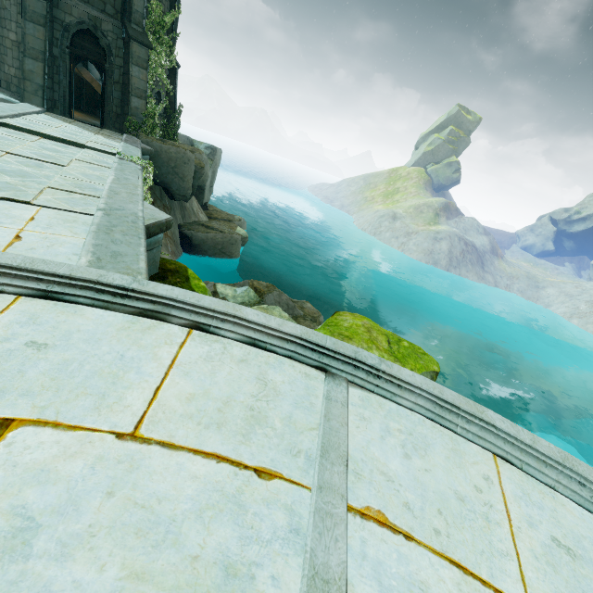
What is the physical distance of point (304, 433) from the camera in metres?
2.35

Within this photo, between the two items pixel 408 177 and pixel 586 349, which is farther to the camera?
pixel 408 177

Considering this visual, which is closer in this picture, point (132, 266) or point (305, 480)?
point (305, 480)

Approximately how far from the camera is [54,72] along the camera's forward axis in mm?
12375

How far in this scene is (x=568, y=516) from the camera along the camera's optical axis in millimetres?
2480

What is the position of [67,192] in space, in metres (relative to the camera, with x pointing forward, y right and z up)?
(5.42, -4.19, 1.90)

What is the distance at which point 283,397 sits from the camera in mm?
2609

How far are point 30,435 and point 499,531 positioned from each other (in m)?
3.17

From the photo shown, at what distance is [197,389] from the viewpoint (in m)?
2.39

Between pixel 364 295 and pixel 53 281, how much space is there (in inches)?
1259

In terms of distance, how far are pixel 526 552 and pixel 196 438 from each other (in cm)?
243

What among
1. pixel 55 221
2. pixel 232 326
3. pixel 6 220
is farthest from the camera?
pixel 55 221

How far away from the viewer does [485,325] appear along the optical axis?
108ft

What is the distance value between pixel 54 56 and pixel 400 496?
727 inches

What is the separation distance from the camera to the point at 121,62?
1314 centimetres

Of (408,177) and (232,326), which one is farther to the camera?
(408,177)

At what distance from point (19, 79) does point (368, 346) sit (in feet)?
58.5

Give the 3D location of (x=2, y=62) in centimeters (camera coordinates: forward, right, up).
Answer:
(1276, -1266, 1007)

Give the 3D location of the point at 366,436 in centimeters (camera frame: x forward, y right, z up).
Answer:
(253, 60, -120)

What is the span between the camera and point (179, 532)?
1541 mm

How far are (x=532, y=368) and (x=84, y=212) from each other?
37.5 meters

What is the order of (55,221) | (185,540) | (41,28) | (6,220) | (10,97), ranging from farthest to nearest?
1. (10,97)
2. (41,28)
3. (55,221)
4. (6,220)
5. (185,540)

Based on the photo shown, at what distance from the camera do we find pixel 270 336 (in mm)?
3199
